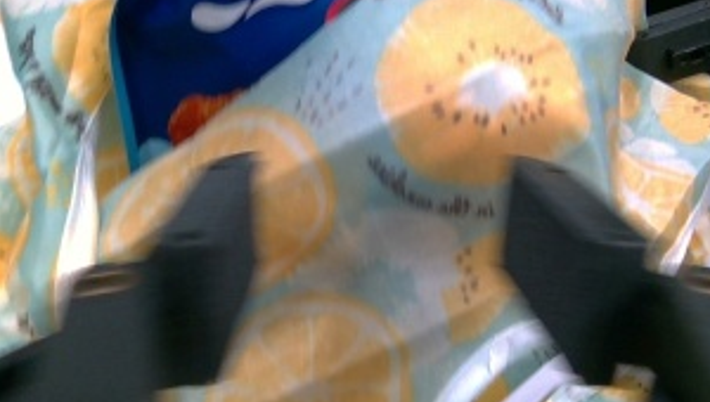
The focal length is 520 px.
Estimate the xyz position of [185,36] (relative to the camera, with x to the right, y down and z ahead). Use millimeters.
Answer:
(-44, -43, 131)

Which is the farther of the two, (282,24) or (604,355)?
(282,24)

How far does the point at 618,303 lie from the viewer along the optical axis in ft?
0.246

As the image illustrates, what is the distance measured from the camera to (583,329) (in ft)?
0.257

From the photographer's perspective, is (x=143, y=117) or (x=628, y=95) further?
(x=628, y=95)

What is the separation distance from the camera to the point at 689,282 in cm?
7.0

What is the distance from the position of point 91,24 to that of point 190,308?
0.302 feet

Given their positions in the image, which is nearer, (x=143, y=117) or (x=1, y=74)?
(x=143, y=117)

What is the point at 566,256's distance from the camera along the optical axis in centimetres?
8.0

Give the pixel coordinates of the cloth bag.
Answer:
(462, 112)

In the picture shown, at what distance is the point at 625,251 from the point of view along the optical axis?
0.073m

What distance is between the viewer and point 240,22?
0.440 ft

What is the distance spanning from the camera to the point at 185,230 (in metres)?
0.075

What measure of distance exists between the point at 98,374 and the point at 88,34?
0.103 m

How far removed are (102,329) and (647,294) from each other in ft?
0.238

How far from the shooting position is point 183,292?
0.074m

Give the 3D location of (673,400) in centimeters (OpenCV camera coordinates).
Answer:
(3.9, 2.4, 6.3)
